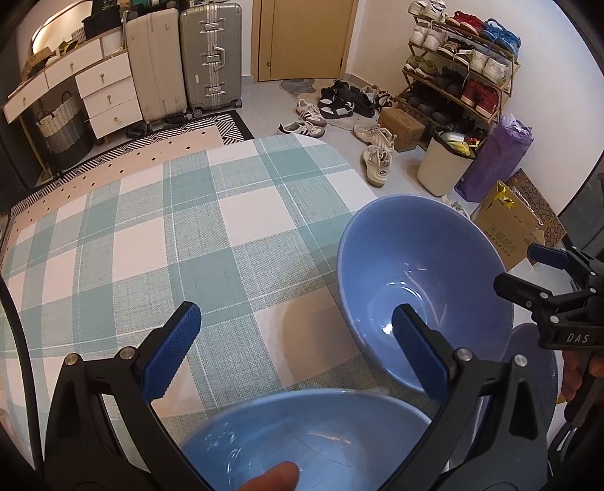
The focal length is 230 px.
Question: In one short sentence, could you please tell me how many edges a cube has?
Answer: A cube has 12 edges.

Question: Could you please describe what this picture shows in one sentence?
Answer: A gripper with blue pads is held over a table with a checked cloth and blue bowls, in a room with suitcases, a white desk and a rack of shoes in the background.

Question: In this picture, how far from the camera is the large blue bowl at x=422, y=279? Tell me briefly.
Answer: Close to 24.8 centimeters.

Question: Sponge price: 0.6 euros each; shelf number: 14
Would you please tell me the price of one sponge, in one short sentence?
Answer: One sponge costs 0.6 euros.

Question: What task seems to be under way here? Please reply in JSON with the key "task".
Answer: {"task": "handling blue bowls on a table with a gripper"}

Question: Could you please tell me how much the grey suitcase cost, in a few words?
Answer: Can't tell from the photo.

